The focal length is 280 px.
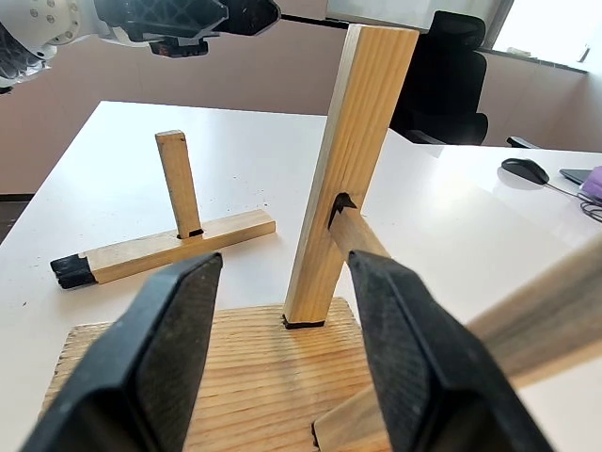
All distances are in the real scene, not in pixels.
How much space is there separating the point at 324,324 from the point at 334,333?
12 millimetres

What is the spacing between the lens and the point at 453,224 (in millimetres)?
455

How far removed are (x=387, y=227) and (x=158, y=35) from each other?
345 millimetres

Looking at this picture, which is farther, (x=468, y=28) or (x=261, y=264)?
(x=468, y=28)

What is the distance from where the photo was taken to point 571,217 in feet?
1.765

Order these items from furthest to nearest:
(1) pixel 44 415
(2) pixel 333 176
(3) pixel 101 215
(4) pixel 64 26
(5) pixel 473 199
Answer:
(5) pixel 473 199, (3) pixel 101 215, (4) pixel 64 26, (2) pixel 333 176, (1) pixel 44 415

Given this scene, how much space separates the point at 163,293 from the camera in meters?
0.069

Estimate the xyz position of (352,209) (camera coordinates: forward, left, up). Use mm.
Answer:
(185, -37, 21)

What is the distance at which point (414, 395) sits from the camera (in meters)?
0.061

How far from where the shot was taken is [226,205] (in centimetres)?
41.5

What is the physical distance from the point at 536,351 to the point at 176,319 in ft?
0.312

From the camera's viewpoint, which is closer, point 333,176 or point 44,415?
point 44,415

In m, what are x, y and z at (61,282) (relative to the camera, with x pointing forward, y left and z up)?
(0.267, 0.218, -0.038)

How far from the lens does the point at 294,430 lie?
18.0cm

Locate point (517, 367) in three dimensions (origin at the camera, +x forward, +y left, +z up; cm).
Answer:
(8.1, -6.3, -3.6)

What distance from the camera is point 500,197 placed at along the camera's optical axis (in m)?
0.564

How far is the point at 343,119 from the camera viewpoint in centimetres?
16.5

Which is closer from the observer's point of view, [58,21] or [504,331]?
[504,331]

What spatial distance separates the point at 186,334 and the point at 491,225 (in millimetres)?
530

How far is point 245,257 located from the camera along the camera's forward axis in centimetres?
33.8

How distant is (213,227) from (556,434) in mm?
378

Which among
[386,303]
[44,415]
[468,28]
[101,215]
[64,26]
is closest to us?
[44,415]

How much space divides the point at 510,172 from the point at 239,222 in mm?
674
